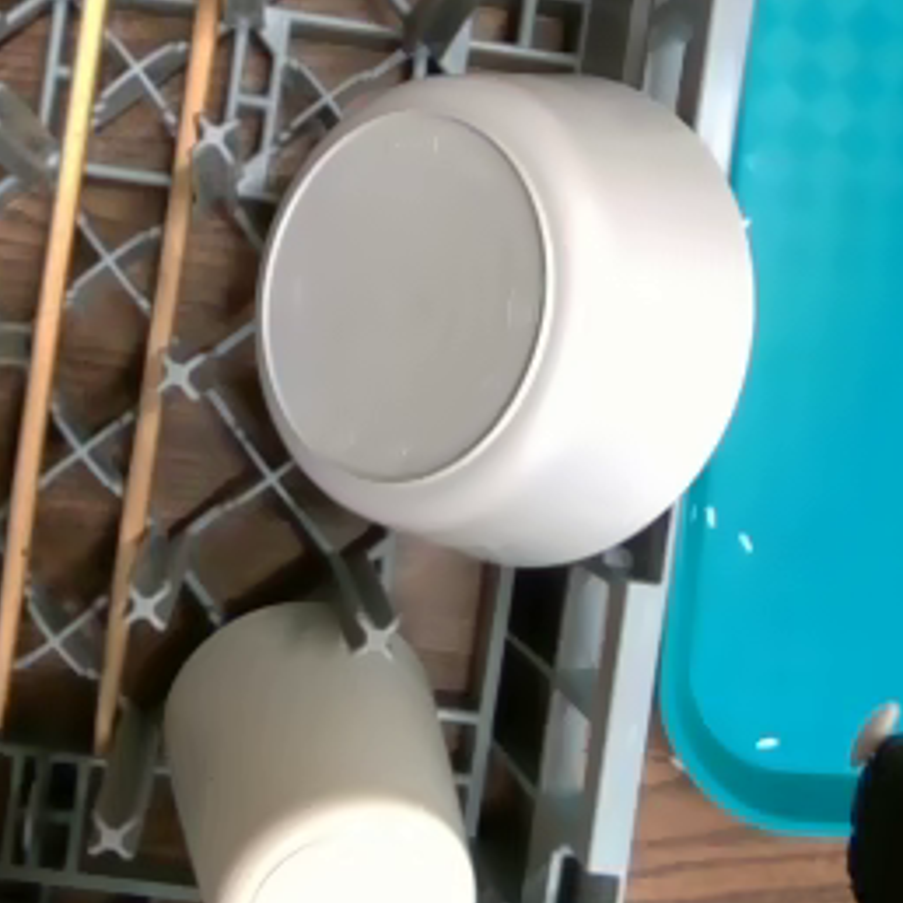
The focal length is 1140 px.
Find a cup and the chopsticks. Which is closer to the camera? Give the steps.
Cup: at (313, 799), depth ~ 23.7 cm
Chopsticks: at (50, 309), depth ~ 32.0 cm
Depths: 23.7 < 32.0
Closer to the camera: cup
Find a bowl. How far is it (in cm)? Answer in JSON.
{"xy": [505, 323], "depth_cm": 22.0}
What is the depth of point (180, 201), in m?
0.319
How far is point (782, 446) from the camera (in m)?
0.352
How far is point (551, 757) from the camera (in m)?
0.286
